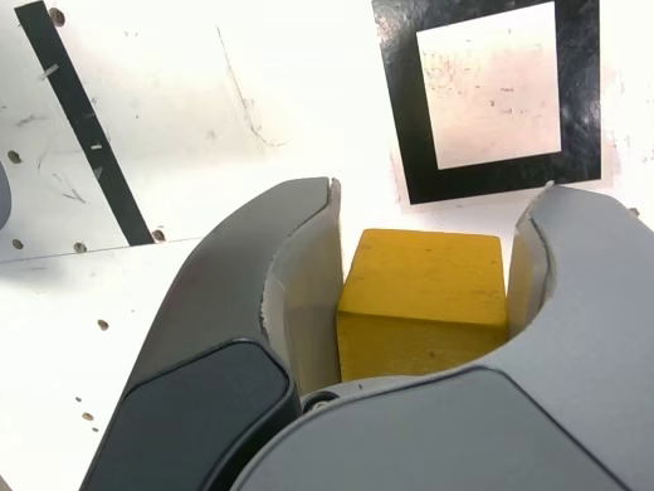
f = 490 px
Not the pixel distance, the real one: how far is the point at [560, 69] from the point at [172, 98]? In inches, please. A rough figure will do.
=> 8
checking depth order, the point at [296, 159] or the point at [560, 69] nearer the camera?
=> point at [560, 69]
Depth reading at the point at [147, 129]? In inches, please. A rough figure will do.
=> 11
Work out how far the point at [172, 98] is from the camera's viewpoint. In inches, please. A rough figure will do.
=> 11
